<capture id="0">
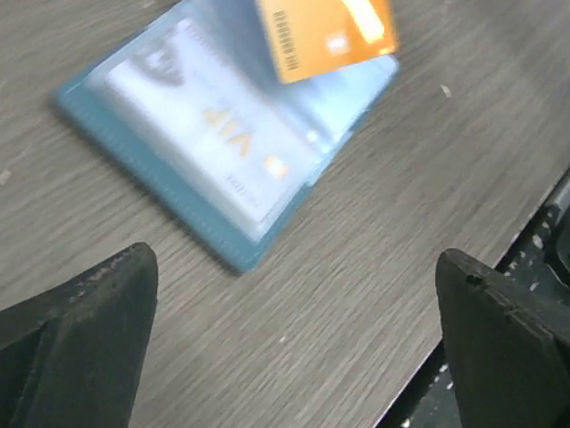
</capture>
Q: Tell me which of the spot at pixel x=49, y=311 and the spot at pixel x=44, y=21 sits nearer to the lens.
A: The spot at pixel x=49, y=311, I think.
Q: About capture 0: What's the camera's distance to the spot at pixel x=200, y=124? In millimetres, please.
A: It's about 228 mm away.
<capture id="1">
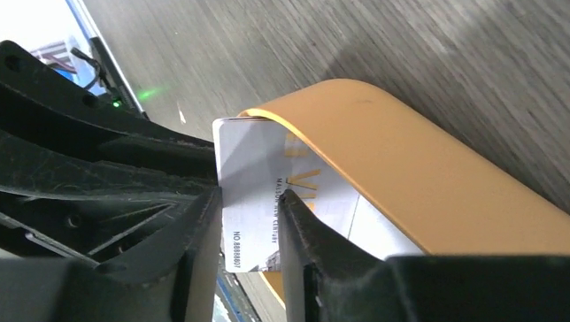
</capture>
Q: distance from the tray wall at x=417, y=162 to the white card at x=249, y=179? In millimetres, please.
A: My estimate is 60 mm.
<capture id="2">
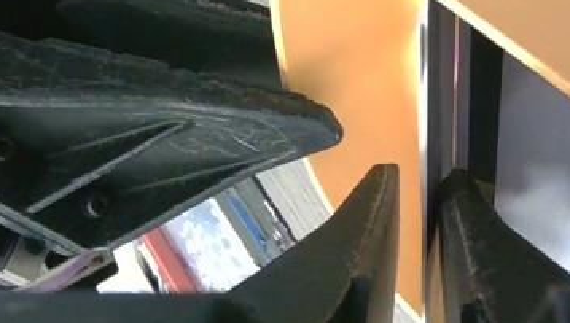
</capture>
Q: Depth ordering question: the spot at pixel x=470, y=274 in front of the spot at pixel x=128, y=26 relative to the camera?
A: Yes.
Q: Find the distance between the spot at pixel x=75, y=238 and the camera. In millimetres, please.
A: The camera is 197 mm from the spot at pixel x=75, y=238.
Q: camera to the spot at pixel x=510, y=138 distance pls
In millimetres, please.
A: It's roughly 152 mm from the lens.
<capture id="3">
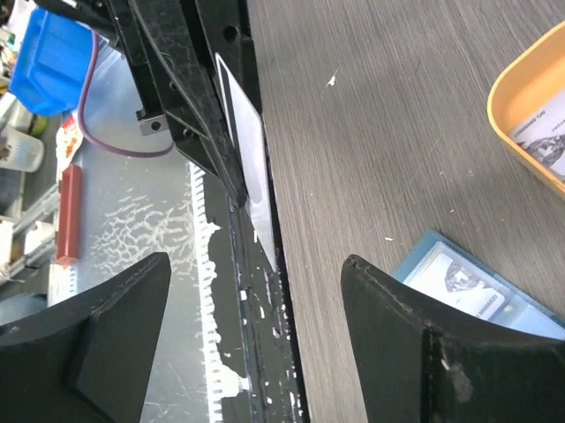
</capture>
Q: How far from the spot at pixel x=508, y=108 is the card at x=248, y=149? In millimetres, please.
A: 228 mm or so.
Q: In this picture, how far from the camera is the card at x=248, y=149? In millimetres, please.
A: The depth is 175 mm.
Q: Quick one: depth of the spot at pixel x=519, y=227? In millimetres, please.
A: Somewhere near 289 mm.
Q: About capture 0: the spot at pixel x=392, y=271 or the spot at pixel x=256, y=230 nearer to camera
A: Should be the spot at pixel x=256, y=230.
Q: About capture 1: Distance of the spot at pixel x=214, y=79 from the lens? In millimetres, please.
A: It's about 237 mm away.
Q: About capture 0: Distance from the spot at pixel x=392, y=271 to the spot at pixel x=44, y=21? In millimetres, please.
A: About 193 mm apart.
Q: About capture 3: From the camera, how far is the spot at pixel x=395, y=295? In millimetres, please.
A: I'd estimate 100 mm.
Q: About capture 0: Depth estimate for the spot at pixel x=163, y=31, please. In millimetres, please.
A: That's 233 mm.
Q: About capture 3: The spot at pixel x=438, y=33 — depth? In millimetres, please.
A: 363 mm or so.
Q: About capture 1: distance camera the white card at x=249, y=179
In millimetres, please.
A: Its depth is about 138 mm.
